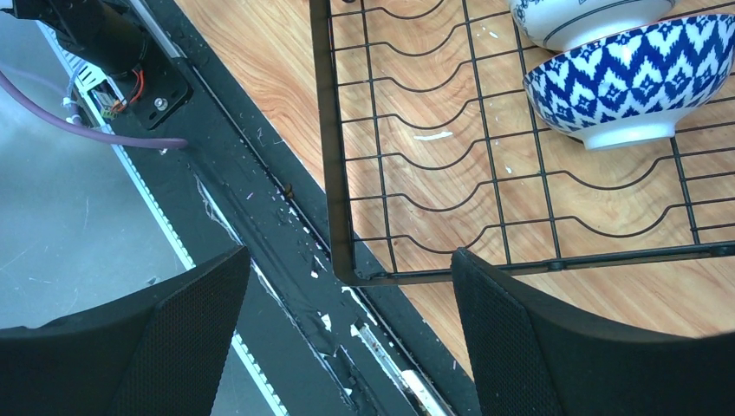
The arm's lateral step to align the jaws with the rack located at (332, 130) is twenty-two millimetres to the left.
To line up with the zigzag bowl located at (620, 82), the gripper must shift right.
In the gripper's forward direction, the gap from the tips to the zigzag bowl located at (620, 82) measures one hundred three millimetres.
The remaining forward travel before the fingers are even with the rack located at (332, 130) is one hundred seventy-four millimetres.
